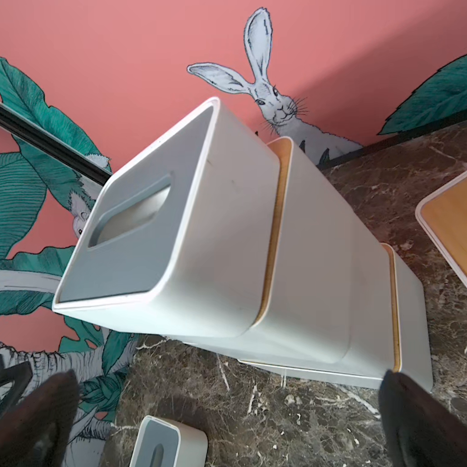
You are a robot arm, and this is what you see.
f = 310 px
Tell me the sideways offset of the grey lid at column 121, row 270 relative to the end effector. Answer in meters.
left by 0.062
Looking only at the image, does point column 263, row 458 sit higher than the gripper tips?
no
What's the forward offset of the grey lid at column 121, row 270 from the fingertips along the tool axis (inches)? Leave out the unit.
3.3
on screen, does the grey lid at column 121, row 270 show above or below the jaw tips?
above
